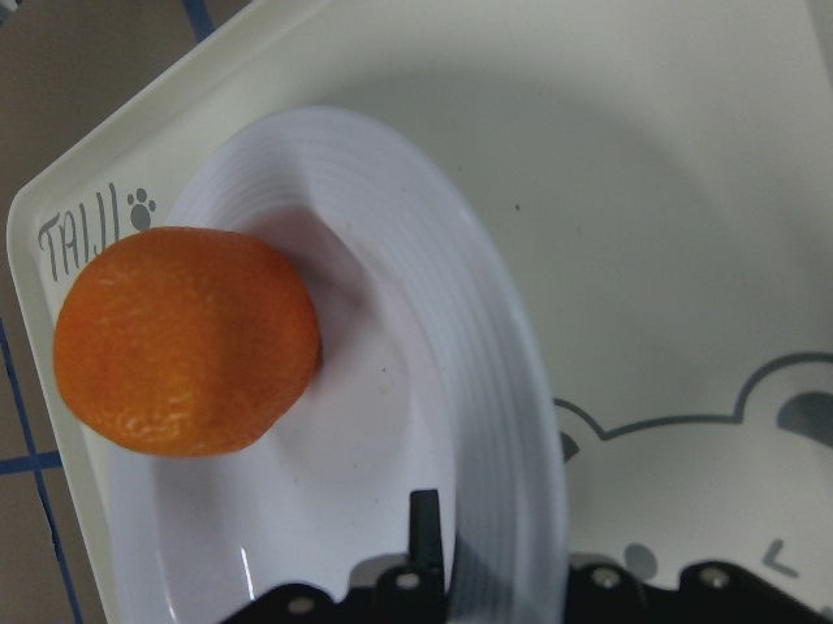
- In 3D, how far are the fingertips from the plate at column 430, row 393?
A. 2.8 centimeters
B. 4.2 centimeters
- B. 4.2 centimeters
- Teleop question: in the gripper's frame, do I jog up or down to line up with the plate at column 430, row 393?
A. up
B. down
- A. up
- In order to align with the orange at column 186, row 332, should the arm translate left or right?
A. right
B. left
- B. left
